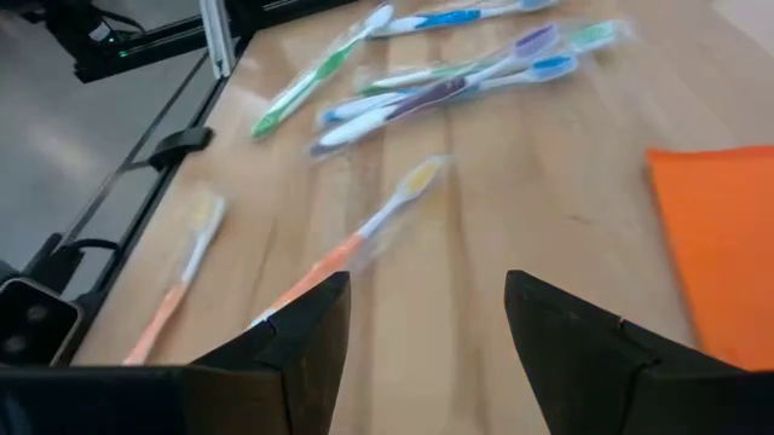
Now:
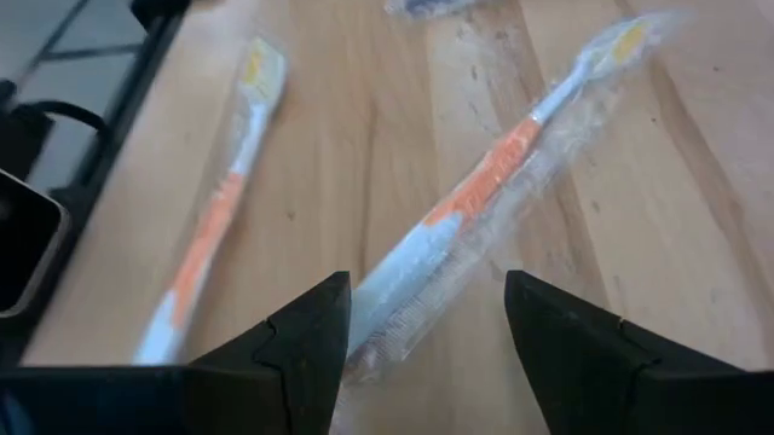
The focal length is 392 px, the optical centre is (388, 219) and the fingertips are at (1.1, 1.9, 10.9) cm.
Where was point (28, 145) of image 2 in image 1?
[65, 271]
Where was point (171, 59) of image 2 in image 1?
[165, 199]
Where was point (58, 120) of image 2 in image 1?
[88, 251]
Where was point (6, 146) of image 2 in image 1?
[52, 274]
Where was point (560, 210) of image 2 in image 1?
[364, 298]
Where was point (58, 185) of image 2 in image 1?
[81, 293]
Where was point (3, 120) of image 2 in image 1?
[48, 259]
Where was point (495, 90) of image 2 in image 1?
[348, 211]
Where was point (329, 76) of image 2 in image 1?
[252, 209]
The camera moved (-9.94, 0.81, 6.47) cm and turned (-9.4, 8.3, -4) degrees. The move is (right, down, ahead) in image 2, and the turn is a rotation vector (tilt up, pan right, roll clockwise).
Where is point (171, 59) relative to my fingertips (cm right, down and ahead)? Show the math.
Same point in image 1: (165, 199)
Lens distortion: small
Corrected for the turn = (165, 199) rotated by (9.4, -8.3, 4) degrees = (79, 108)
Parallax in x = 79 - 171 = -92 px
Pixels from centre = 79 - 388 = -309 px
Depth = (focal length * move right - pixels from centre * move ahead) / parallax = (392 * (-9.94) - (-309) * 6.47) / (-92) = (-3896.48 - (-1999.23)) / (-92) = -1897.25 / (-92) = 20.6 cm
Right of the camera = (x - centre x) * depth / focal length = (171 - 388) * 20.6 / 392 = -11.4 cm
Down from the camera = (y - centre y) * depth / focal length = (59 - 219) * 20.6 / 392 = -8.4 cm
Offset = (right, down, depth) - fingertips = (-11.4, -8.4, 20.6) - (1.1, 1.9, 10.9) = (-12.5, -10.3, 9.7) cm
Between the fingers? no
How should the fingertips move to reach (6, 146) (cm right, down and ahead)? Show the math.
Same point in image 1: (52, 274)
Lens distortion: too large to triangulate
Depth by eye: about 13.7 cm
Right of the camera: about -13.5 cm
Down from the camera: about -2.6 cm
Offset = (right, down, depth) - fingertips = (-13.5, -2.6, 13.7) - (1.1, 1.9, 10.9) = (-14.6, -4.5, 2.8) cm
Between the fingers? no
